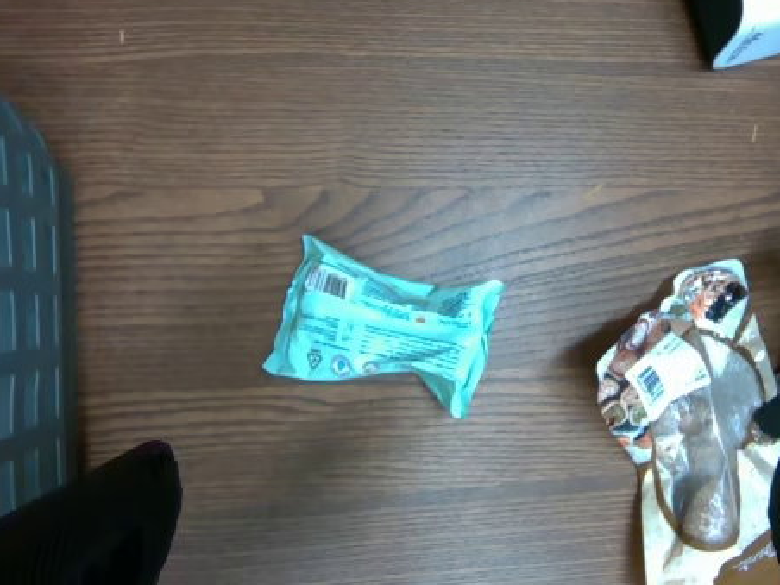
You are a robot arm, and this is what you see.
Self-check: in my camera frame, up or down to aim at the white barcode scanner seen at (765, 6)?
up
How far left/right must the TCP travel to sit in line with the white barcode label seen at (328, 280)?
left by 8.0 cm
How far is the teal packet seen at (370, 323) from where the fingertips are?
23.2 cm
